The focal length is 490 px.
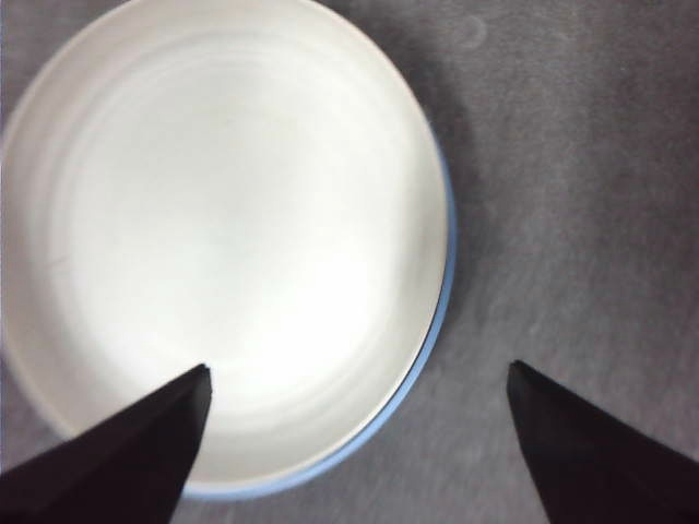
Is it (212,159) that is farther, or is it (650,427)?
(212,159)

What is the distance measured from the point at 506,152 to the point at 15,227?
226mm

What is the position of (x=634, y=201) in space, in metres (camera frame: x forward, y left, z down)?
(0.194, -0.108, -0.023)

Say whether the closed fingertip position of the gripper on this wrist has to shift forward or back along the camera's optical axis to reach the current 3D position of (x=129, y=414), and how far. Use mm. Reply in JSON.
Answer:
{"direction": "back", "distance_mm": 28}

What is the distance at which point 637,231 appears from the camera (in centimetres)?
19.3

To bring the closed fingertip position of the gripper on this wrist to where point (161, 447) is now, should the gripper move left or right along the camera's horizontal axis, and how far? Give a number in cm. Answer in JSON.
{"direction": "left", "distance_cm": 4.0}

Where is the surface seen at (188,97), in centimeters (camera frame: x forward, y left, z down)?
(23.9, 8.2, -7.9)

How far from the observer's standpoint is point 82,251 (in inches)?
9.43

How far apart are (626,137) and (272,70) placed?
156 millimetres

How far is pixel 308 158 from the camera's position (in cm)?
22.7

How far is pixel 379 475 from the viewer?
0.678 feet

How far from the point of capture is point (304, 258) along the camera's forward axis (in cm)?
22.2

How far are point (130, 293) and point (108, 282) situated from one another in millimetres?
12

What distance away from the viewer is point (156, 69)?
0.233m

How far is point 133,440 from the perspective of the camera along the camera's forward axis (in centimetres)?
8.7

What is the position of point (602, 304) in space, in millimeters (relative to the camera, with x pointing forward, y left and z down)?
(193, -95, 17)

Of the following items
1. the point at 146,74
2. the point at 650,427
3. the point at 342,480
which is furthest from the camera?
the point at 146,74

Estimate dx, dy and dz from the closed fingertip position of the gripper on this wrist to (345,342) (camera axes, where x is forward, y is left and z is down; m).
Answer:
(0.090, 0.006, 0.006)

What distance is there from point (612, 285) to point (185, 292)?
18.6 centimetres

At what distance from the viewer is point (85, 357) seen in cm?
23.0

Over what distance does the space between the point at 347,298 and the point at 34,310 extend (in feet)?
0.478

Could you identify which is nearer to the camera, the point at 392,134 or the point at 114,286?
the point at 392,134

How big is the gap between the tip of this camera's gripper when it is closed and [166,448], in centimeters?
4.7

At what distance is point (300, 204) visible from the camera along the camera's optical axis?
22.5cm

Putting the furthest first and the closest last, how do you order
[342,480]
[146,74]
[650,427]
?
[146,74], [342,480], [650,427]

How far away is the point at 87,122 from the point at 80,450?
200 mm

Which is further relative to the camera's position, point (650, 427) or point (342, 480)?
point (342, 480)
